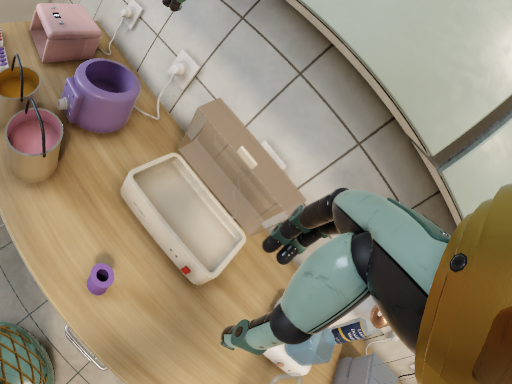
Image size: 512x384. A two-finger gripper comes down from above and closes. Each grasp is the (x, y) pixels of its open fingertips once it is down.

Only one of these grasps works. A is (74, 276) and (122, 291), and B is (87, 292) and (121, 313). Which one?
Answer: A

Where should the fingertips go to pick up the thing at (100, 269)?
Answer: [[83, 269], [115, 291]]

